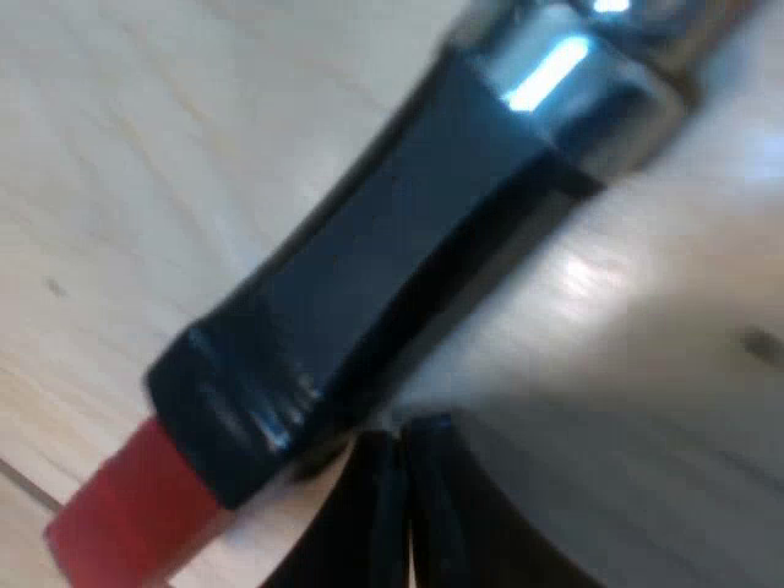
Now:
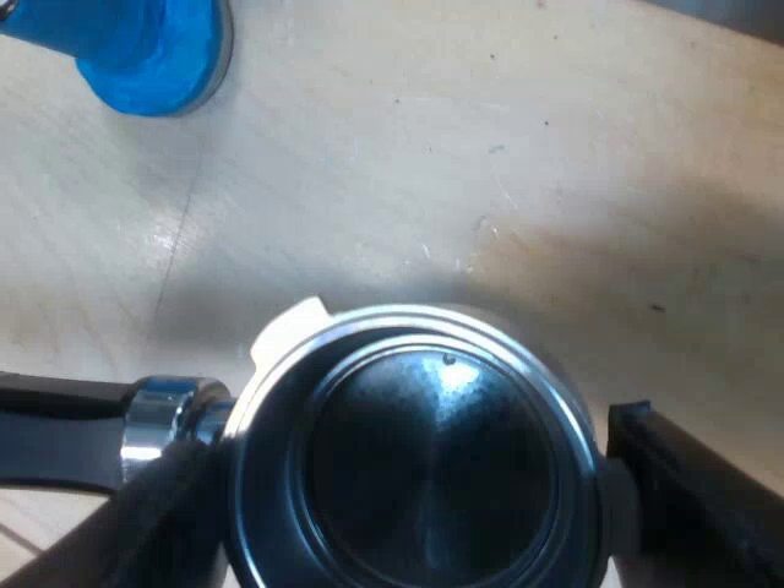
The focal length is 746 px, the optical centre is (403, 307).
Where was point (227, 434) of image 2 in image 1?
moved
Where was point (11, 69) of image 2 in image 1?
out of view
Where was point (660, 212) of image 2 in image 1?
out of view
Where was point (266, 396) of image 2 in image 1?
moved
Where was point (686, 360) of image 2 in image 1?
out of view
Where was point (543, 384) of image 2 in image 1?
out of view
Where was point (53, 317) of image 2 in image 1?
[94, 157]
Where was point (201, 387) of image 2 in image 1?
moved
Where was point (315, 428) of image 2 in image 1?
out of view
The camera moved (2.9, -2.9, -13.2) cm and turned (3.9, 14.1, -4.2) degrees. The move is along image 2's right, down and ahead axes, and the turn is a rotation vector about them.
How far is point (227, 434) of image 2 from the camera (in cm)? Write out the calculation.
In image 1: it moved, so can't triangulate
Depth by eye ≈ 11.4 cm
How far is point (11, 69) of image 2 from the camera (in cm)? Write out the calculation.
In image 1: out of view, so can't triangulate
Depth by eye ≈ 25.6 cm
